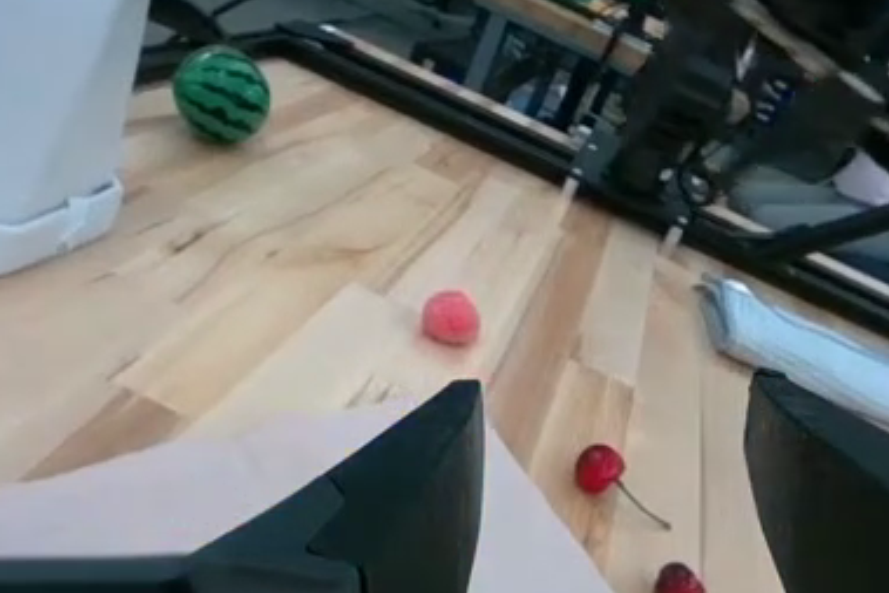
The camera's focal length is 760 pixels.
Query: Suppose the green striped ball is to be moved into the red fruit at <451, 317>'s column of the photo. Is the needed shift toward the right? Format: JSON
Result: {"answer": "yes"}
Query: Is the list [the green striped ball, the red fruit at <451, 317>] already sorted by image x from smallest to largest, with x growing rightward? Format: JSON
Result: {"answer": "yes"}
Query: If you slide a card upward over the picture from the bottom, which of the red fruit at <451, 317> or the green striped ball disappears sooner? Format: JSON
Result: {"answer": "the red fruit"}
